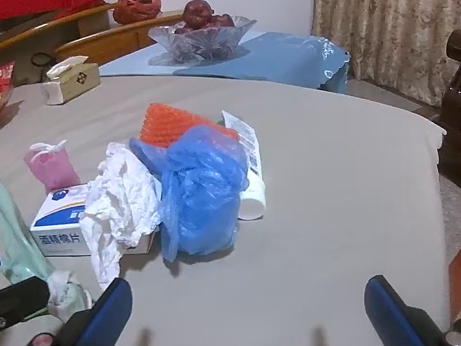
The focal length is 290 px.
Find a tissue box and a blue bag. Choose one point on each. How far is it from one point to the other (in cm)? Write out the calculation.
Tissue box: at (54, 228), depth ≈ 19.1 cm
Blue bag: at (202, 173), depth ≈ 18.1 cm
Gap in the image plane ≈ 12.9 cm
Depth gap = 19.1 - 18.1 = 1.0 cm
Total distance = √(gap in the image plane² + depth gap²) = √(12.9² + 1.0²) = 12.9 cm
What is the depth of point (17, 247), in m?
0.16
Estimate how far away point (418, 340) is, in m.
0.07
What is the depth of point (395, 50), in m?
1.77
